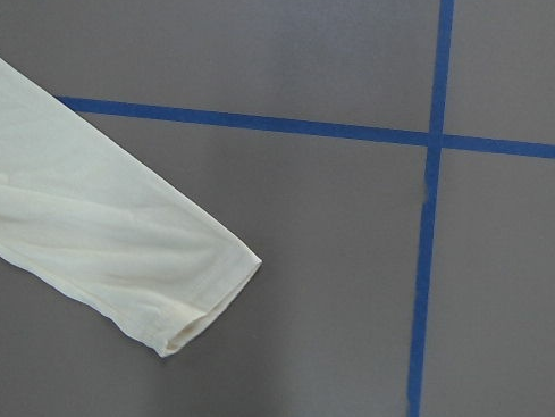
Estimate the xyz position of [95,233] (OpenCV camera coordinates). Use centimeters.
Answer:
(-13.0, 1.8, 38.4)

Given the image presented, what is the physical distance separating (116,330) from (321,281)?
150mm

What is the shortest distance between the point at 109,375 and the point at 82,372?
0.020 metres

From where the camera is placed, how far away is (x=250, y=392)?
0.371 meters

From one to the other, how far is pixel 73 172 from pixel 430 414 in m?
0.307

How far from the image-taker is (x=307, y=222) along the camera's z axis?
376 millimetres

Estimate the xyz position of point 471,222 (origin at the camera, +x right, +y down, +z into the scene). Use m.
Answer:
(0.138, 0.010, 0.368)

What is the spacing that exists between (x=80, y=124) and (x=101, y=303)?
131 mm

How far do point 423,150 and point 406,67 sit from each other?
0.204 ft

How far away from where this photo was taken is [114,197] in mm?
385

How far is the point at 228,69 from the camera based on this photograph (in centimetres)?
38.6

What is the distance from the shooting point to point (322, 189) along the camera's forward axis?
0.376 meters

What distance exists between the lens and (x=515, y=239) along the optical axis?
14.38 inches

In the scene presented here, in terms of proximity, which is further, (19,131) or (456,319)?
(19,131)

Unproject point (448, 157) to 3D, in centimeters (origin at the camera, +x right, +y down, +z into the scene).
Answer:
(12.3, -3.7, 37.2)

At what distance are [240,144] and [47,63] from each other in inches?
6.16

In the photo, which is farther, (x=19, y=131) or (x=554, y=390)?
(x=19, y=131)

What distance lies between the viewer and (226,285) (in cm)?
37.3

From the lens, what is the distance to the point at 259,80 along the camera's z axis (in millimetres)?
384

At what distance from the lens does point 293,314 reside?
1.221 feet
